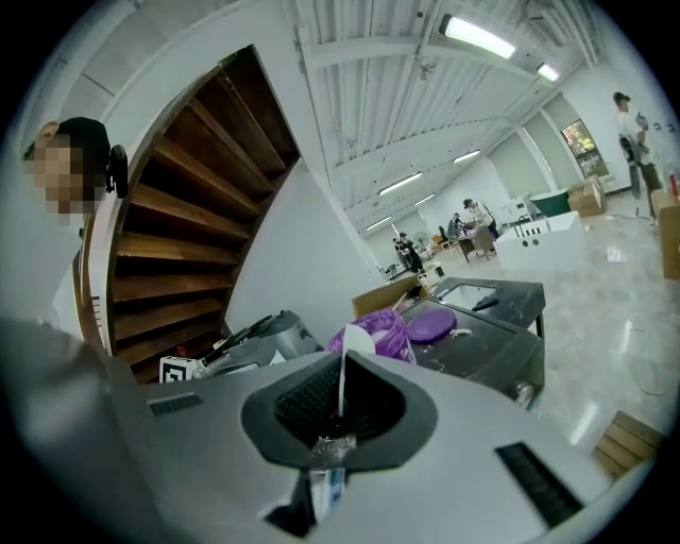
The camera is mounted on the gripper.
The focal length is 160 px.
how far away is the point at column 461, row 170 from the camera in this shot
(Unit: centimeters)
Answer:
About 364.6 cm.
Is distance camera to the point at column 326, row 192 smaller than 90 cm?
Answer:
No.
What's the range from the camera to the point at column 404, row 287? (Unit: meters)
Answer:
About 1.172 m.
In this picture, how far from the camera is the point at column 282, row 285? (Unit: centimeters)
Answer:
About 158.8 cm.
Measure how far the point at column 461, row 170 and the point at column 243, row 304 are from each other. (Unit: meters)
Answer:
About 6.051 m.
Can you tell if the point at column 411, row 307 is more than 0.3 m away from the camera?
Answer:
Yes.
